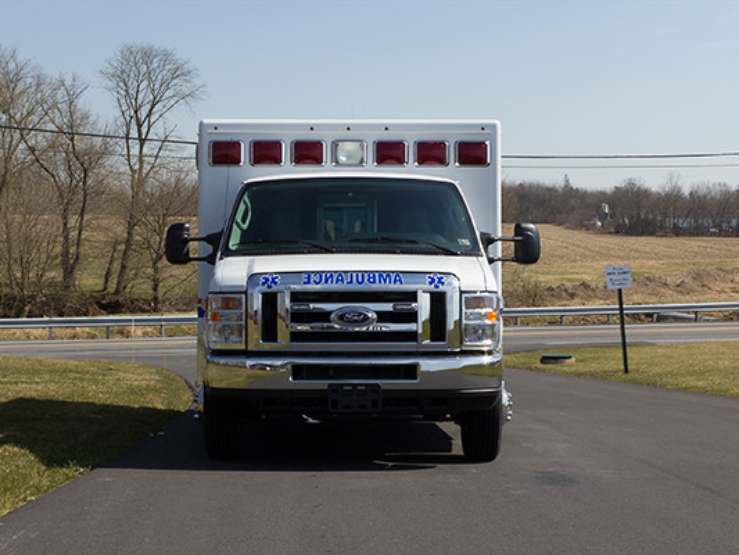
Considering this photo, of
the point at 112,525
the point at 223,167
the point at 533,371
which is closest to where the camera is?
the point at 112,525

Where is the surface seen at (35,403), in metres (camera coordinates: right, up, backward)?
(-4.43, -1.66, -13.65)

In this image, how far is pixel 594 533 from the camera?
18.8 ft

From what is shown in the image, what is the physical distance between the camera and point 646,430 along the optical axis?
1076 centimetres

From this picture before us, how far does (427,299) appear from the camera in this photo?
295 inches

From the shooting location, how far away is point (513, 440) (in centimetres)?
975

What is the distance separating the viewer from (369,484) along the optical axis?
23.8ft

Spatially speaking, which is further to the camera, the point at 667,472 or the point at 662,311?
the point at 662,311

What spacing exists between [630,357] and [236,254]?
19419mm

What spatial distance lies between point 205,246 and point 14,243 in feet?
118

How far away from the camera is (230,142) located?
30.5 ft

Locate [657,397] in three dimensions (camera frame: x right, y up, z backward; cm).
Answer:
(433, -180, -1561)

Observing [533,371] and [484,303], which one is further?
[533,371]

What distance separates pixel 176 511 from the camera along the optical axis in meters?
6.37

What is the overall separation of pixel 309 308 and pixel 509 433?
3.67 meters

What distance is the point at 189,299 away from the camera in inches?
1827

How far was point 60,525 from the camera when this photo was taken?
19.7ft

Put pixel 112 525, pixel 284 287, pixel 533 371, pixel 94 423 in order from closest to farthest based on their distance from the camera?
1. pixel 112 525
2. pixel 284 287
3. pixel 94 423
4. pixel 533 371

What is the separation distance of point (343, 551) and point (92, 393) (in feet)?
34.4

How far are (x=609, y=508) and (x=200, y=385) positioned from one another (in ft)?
11.3

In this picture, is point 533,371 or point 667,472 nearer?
point 667,472

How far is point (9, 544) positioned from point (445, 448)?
4.41 meters

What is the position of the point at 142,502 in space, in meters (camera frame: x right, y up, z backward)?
(-1.46, -1.45, -6.64)
